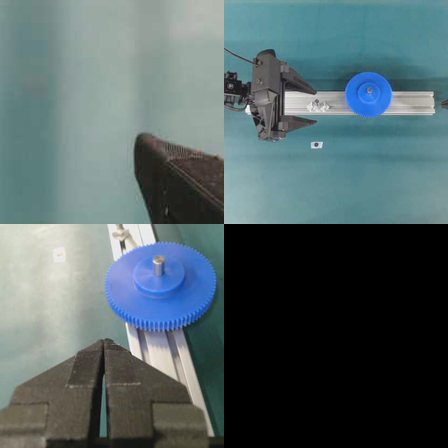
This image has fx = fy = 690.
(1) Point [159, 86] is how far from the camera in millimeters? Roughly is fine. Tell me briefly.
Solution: 413 millimeters.
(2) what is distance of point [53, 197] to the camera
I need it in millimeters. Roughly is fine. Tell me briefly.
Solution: Maybe 362 millimeters.
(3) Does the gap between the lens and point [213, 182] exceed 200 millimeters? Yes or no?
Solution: No
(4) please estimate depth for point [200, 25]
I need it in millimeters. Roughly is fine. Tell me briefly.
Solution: 439 millimeters.
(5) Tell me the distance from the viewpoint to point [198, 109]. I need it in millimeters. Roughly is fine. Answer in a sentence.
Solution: I'd estimate 408 millimeters.
